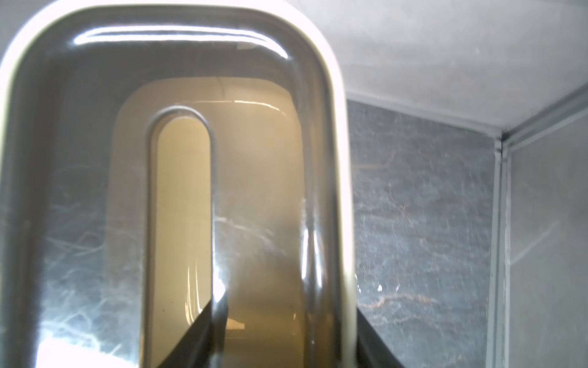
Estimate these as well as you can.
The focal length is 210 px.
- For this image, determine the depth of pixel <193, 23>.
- About 7.1 centimetres.
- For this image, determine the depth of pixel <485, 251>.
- About 40.9 centimetres.
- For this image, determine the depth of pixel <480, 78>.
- About 39.8 centimetres.
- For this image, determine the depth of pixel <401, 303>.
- About 39.0 centimetres.
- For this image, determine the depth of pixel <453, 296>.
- About 39.0 centimetres.
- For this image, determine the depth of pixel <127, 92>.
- About 7.9 centimetres.
